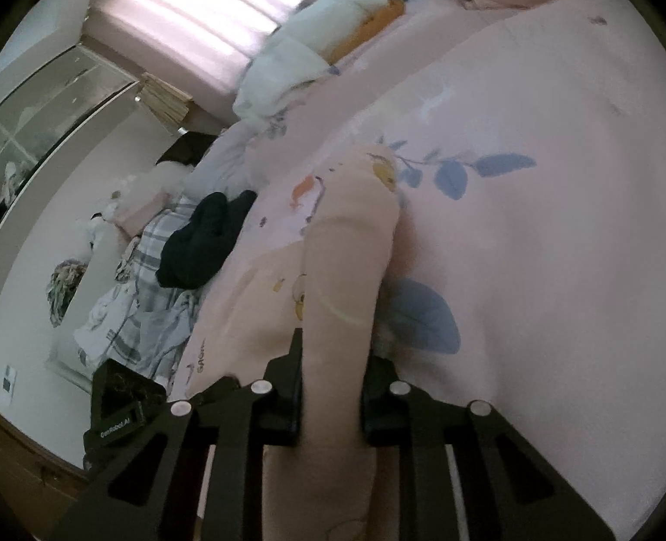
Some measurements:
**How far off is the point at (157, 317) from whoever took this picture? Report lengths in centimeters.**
Looks like 59.8 centimeters.

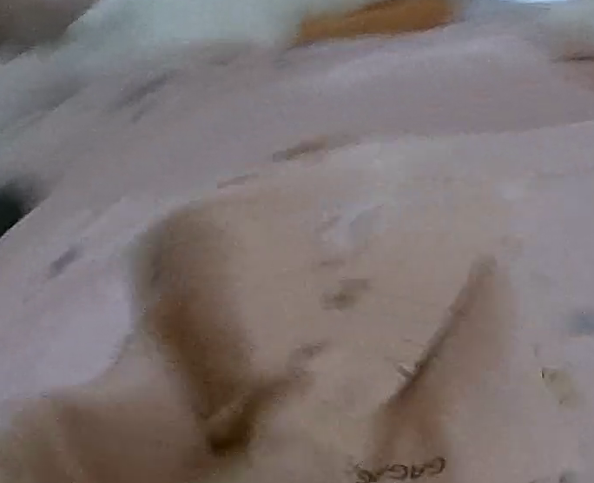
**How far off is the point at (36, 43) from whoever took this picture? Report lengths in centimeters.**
Looks like 141.8 centimeters.

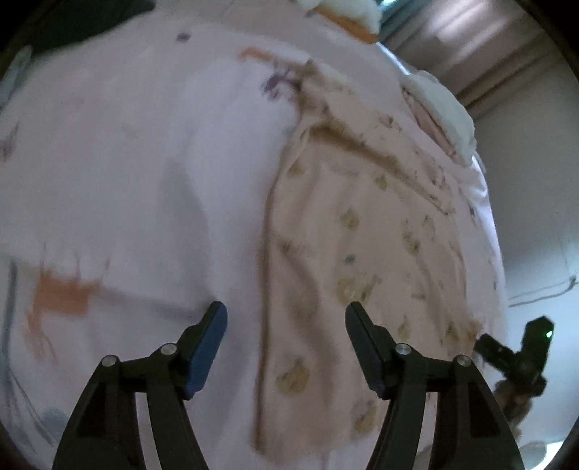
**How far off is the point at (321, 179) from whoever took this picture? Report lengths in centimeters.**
Looks like 18.3 centimeters.

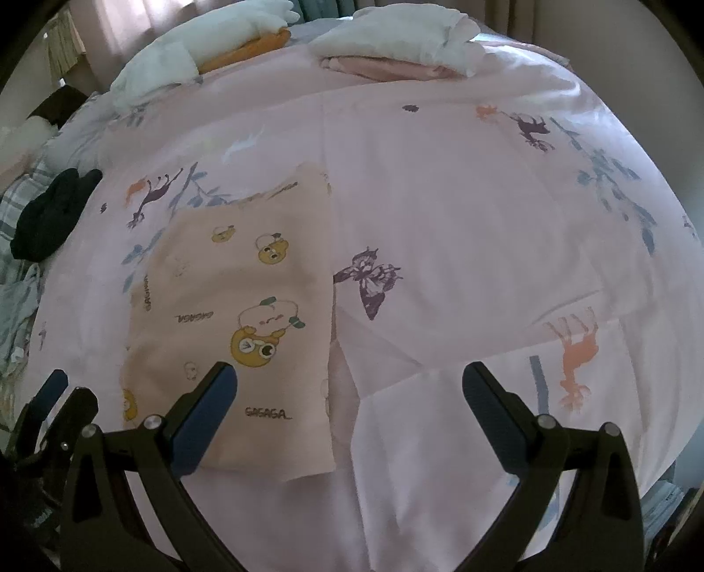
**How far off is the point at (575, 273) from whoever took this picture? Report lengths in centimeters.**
Looks like 17.7 centimeters.

